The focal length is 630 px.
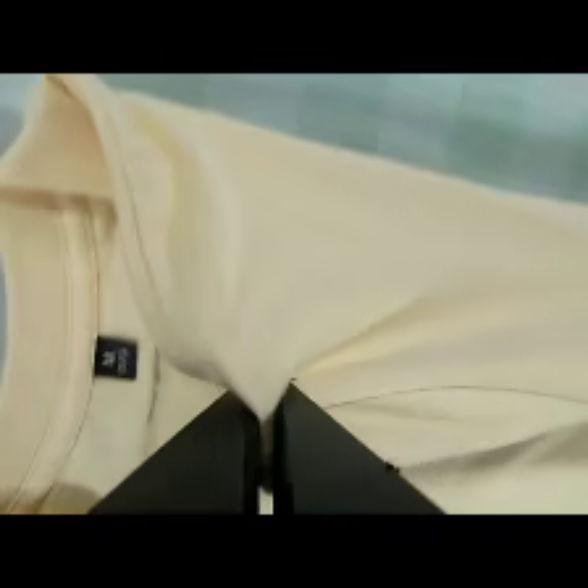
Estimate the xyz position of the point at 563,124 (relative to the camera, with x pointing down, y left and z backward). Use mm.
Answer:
(-86, -138, -301)

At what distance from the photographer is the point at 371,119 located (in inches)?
10.18

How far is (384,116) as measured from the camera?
26.1 cm

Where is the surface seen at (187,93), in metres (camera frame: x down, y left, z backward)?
(-0.076, 0.031, -0.225)

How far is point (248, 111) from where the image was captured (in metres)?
0.24

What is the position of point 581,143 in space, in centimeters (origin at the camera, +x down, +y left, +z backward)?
(-7.9, -15.0, -30.8)

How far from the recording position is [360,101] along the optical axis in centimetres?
25.4

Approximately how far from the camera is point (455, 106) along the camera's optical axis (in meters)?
0.27

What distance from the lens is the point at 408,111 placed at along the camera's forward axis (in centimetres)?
26.5

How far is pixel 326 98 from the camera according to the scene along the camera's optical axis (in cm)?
24.8

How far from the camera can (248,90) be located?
23.4 centimetres

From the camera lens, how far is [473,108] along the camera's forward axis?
0.28 m
